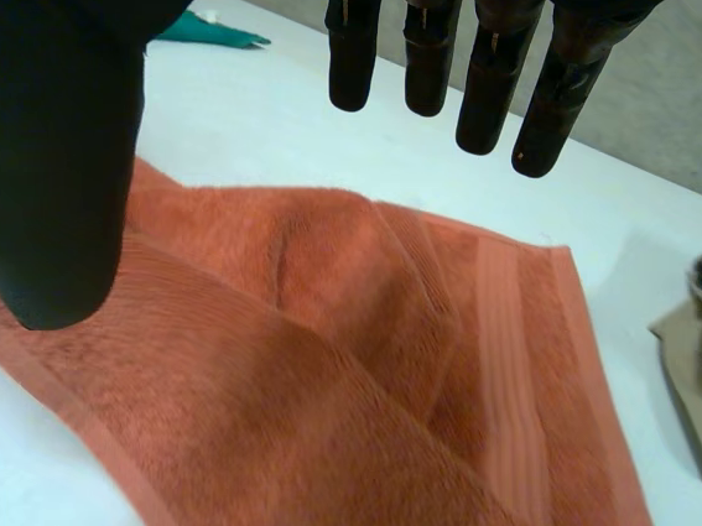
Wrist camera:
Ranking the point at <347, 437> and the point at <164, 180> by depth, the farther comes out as the point at <164, 180>.
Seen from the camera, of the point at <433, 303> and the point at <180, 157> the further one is the point at <180, 157>.
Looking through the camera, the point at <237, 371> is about 23 cm away.
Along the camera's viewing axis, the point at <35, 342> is 22 cm out.
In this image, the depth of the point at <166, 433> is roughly 20 cm.
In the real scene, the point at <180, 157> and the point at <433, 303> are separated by 22 cm, point to point.
